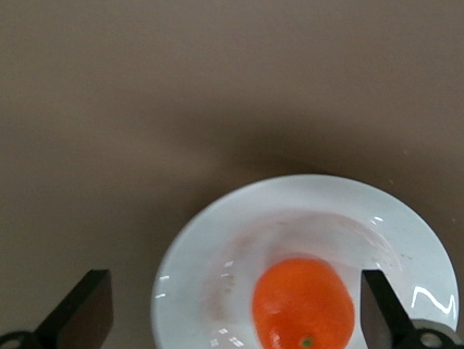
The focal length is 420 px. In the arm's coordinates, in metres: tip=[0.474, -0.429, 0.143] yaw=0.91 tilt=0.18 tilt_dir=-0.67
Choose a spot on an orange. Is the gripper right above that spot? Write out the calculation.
Orange: at (304, 313)
Where the gripper would land: (249, 148)
Gap right in the picture ~ 0.035 m
Gap up in the picture ~ -0.098 m
Picture right, in the arm's axes = (cos(yaw), sin(yaw)) = (cos(0.91), sin(0.91)) = (0.614, 0.790)
Picture up, in the arm's axes = (-sin(yaw), cos(yaw)) = (-0.790, 0.614)
Move = gap right * picture right + gap up * picture up = 0.035 * (0.614, 0.790) + (-0.098) * (-0.790, 0.614) = (0.099, -0.033) m
New position = tip + move = (0.474, -0.429) + (0.099, -0.033) = (0.573, -0.462) m
Distance to move = sqrt(0.099**2 + (-0.033)**2) = 0.104 m
Lined up (within 0.02 m)? 0.104 >= 0.02, so no
